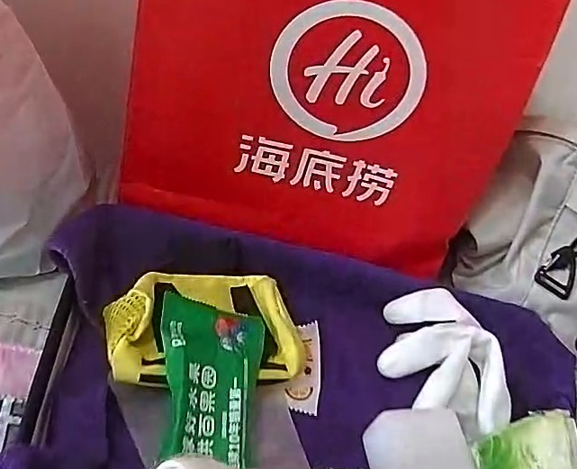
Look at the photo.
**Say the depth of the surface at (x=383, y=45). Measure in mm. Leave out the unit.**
286

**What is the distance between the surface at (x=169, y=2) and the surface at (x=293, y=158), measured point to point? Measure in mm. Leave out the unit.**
115

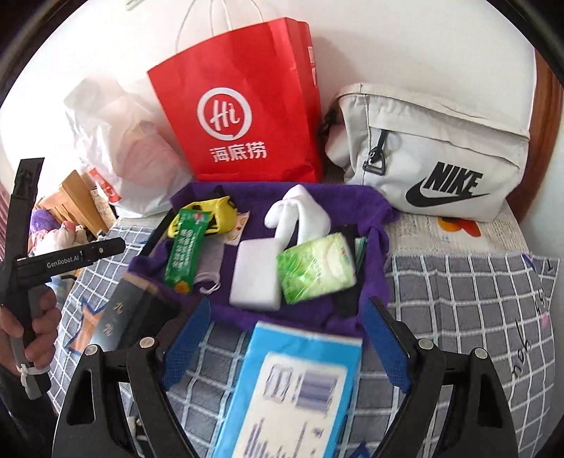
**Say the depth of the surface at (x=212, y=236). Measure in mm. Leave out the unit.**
316

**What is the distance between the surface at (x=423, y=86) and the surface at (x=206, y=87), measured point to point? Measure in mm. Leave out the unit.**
348

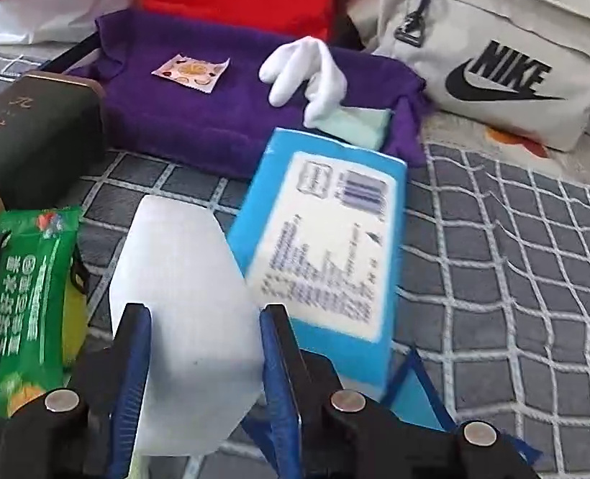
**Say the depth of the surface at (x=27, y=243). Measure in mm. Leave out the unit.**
209

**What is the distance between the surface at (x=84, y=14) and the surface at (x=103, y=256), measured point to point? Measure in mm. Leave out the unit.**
338

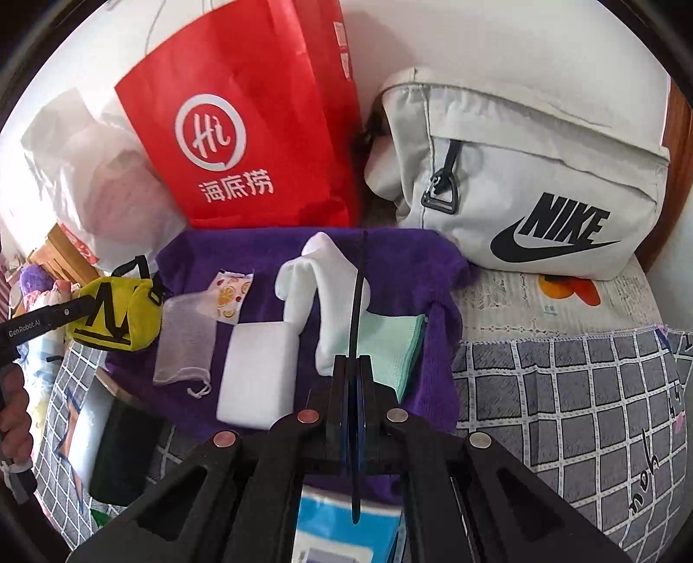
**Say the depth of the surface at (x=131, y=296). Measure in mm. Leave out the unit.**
165

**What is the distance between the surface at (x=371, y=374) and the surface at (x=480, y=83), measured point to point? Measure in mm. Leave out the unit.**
211

